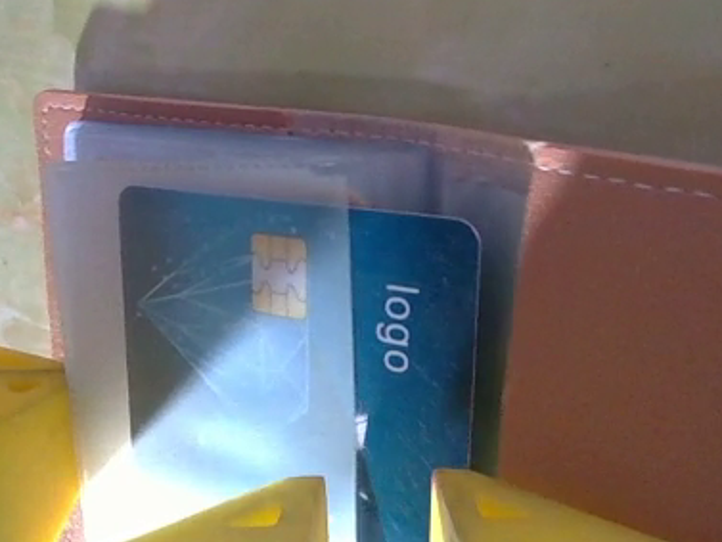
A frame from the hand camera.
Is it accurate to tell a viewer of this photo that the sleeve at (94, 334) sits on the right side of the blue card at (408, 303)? no
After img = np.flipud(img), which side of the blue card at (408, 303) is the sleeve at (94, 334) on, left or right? left
